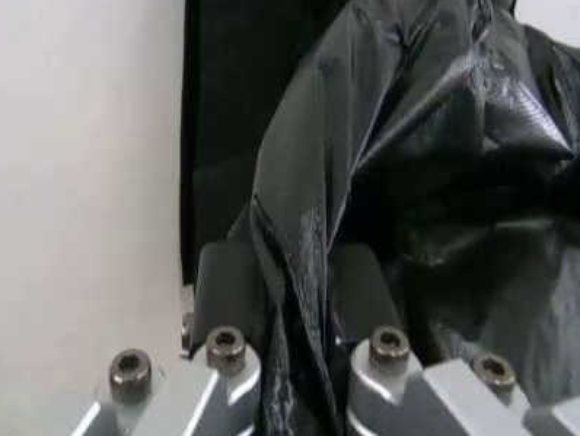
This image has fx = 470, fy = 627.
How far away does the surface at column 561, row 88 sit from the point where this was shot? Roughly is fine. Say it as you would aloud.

one hundred sixty-one millimetres

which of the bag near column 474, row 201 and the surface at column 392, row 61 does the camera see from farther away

the bag near column 474, row 201

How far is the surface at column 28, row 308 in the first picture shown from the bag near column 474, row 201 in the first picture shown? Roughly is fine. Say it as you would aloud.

four hundred ten millimetres

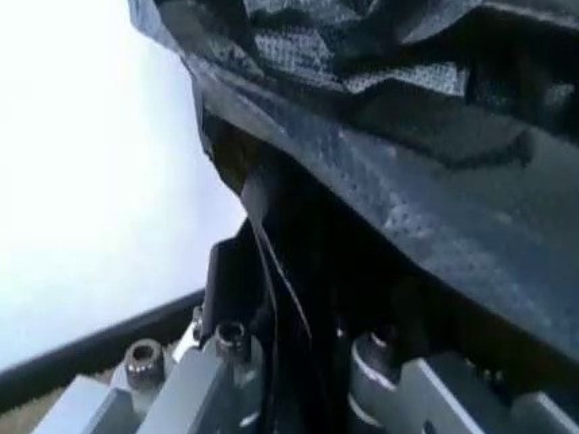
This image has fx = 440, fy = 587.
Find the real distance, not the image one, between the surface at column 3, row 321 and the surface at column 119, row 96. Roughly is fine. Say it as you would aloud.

two hundred twenty-two millimetres

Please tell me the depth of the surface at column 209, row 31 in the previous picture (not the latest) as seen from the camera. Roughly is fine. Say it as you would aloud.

three hundred sixty-two millimetres

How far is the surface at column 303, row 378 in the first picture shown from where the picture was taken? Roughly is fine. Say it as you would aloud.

one hundred millimetres

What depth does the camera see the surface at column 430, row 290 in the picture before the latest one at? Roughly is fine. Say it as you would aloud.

one hundred fifty-two millimetres

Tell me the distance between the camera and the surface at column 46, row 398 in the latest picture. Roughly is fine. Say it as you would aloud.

four hundred eighty-two millimetres

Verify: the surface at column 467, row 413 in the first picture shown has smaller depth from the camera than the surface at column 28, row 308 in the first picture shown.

yes

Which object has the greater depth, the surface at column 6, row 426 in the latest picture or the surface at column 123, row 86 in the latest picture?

the surface at column 6, row 426 in the latest picture

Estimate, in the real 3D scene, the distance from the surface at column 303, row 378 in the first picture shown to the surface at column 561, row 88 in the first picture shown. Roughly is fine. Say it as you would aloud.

one hundred seventeen millimetres

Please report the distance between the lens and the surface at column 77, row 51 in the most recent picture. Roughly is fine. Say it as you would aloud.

three hundred twenty-two millimetres

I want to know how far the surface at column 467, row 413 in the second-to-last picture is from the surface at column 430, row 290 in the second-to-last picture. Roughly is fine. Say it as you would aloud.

eighty millimetres

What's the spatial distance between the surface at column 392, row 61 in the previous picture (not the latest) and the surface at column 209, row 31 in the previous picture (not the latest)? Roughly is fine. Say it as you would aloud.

two hundred fifty-five millimetres

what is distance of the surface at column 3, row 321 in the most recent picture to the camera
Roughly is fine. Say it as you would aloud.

four hundred eleven millimetres

